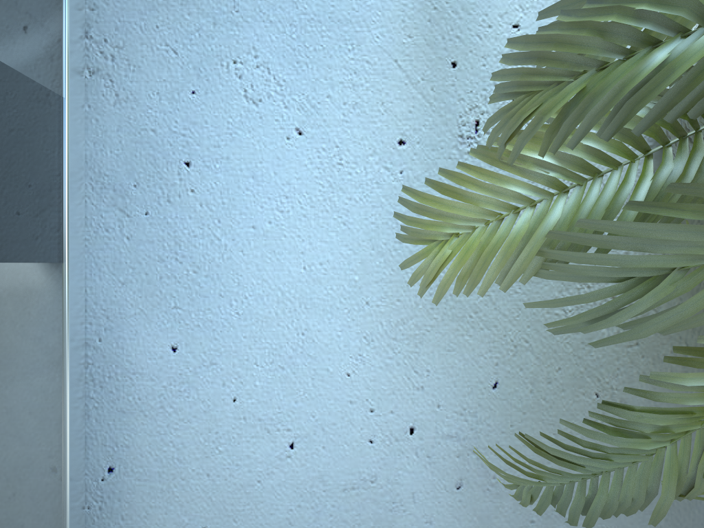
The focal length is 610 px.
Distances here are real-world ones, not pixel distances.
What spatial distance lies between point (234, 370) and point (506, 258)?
547 mm

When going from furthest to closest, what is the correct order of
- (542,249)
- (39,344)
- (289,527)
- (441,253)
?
(289,527) > (39,344) > (441,253) > (542,249)

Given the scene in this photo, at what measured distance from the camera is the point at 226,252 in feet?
3.21

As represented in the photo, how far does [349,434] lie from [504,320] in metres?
0.31

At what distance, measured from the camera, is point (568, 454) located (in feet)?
2.09

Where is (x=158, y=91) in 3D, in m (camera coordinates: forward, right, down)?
(0.98, -0.31, -0.28)

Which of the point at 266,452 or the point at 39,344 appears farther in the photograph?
the point at 266,452

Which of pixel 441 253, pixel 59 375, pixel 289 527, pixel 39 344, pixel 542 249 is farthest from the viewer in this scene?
pixel 289 527

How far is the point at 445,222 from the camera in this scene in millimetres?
628

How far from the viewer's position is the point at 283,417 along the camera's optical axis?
0.98 meters

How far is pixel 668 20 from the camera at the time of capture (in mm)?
376

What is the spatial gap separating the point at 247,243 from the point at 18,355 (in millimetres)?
358

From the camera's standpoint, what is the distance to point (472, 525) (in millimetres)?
979

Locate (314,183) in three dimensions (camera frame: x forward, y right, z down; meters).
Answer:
(0.98, -0.06, -0.13)

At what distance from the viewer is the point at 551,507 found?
3.21 feet

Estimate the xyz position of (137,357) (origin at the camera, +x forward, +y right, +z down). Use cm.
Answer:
(98, -35, 15)

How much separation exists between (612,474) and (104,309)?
86cm

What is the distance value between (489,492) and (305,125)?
66cm

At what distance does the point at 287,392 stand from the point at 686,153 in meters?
0.67

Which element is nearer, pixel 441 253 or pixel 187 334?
pixel 441 253

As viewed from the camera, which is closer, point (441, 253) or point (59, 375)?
point (441, 253)

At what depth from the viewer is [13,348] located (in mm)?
779

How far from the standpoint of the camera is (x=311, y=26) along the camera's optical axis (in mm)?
979
